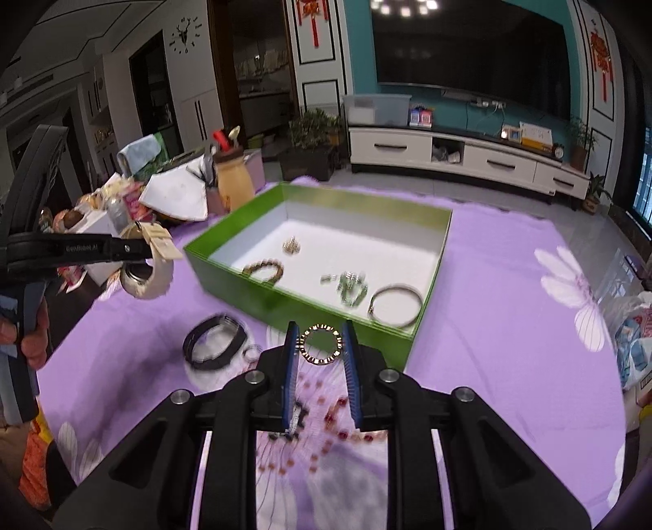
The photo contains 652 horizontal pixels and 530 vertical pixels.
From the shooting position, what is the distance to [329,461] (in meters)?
0.151

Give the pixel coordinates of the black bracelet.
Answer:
(214, 343)

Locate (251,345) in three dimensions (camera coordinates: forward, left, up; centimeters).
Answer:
(24.7, 7.4, -8.5)

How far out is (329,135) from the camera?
1844 millimetres

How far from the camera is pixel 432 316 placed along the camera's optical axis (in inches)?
9.91

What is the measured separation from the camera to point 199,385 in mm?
209

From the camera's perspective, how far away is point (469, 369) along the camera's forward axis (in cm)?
19.4

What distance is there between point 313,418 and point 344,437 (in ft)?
0.104

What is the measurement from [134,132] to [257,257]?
12.539ft

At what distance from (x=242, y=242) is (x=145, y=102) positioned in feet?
13.499

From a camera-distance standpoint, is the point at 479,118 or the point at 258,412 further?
the point at 479,118

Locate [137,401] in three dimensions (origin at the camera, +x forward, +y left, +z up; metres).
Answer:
(0.187, 0.203, -0.149)

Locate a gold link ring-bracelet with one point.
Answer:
[320,345]

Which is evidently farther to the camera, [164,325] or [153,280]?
[164,325]

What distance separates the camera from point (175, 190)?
475mm

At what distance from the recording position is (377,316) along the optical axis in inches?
10.13

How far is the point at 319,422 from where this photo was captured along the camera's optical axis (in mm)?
179

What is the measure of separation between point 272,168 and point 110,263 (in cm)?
209.8

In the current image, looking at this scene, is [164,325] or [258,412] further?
[164,325]
